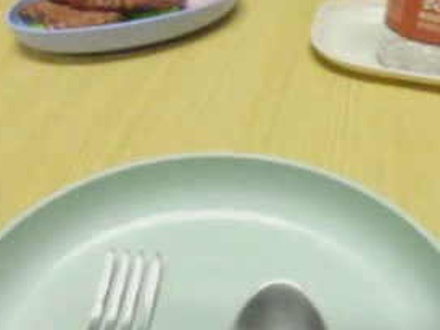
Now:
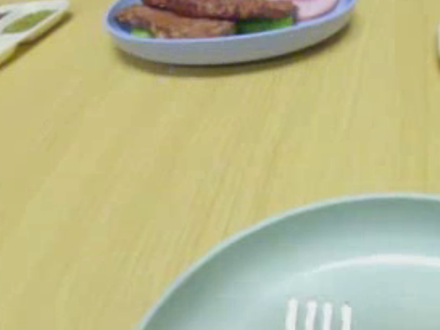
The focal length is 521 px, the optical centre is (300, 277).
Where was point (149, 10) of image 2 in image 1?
[49, 4]
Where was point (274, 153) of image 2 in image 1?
[130, 130]
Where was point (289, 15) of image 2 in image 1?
[175, 5]
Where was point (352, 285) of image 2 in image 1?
[169, 239]
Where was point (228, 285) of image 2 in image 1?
[55, 242]
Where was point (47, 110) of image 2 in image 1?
out of view
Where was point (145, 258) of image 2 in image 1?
[1, 224]
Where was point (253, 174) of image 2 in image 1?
[107, 149]
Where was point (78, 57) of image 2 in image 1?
out of view
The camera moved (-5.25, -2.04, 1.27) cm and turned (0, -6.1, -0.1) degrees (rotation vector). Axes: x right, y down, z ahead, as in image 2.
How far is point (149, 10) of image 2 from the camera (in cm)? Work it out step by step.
Same point in image 1: (49, 4)
Lens distortion: too large to triangulate
Depth by eye ≈ 34.9 cm
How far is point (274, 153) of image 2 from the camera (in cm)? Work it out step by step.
Same point in image 1: (130, 130)
Lens distortion: too large to triangulate
Depth by eye ≈ 26.7 cm
